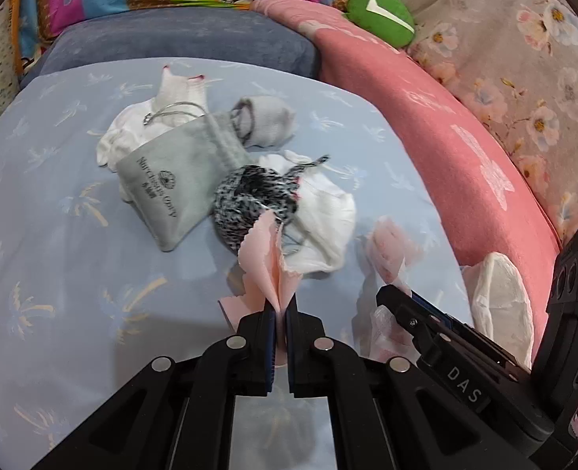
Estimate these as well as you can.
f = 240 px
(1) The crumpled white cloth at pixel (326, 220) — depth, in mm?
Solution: Roughly 199 mm.
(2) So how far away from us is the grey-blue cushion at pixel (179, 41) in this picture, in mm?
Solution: Maybe 343 mm.
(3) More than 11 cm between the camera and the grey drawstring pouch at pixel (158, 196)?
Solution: yep
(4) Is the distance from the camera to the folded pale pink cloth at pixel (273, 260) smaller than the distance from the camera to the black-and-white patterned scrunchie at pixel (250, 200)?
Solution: yep
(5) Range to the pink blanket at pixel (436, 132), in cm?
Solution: The depth is 37.6 cm.
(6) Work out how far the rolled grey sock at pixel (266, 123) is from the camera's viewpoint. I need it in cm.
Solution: The depth is 19.5 cm.
